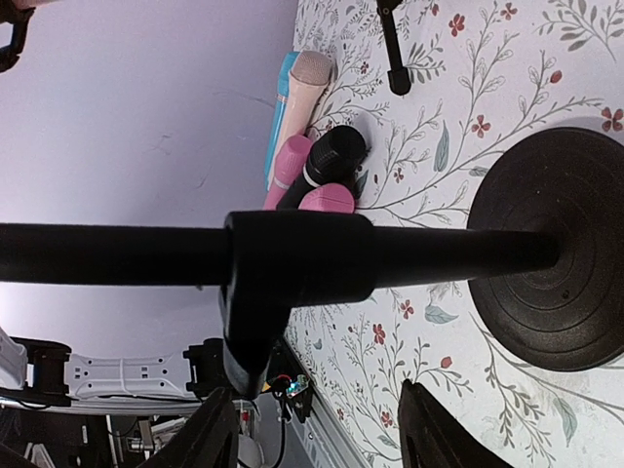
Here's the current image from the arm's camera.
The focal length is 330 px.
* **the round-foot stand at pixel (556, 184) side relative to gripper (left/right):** Right.
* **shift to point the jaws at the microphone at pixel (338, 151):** Right by 0.022 metres, up by 0.031 metres.
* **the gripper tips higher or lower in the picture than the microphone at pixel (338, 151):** Lower.
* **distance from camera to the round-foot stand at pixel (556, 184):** 0.118 metres.
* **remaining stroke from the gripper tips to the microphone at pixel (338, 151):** 0.218 metres.
